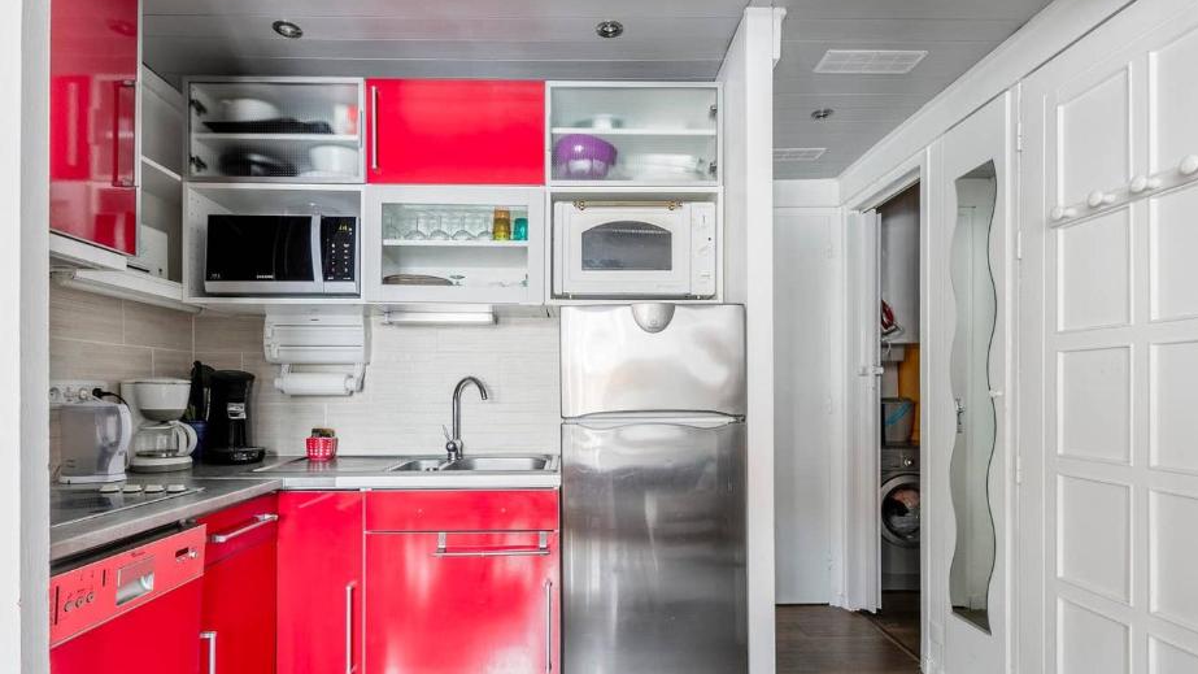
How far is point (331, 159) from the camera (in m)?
2.51
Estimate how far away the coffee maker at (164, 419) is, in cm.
228.5
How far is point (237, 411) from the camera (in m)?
2.56
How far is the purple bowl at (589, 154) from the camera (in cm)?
253.1
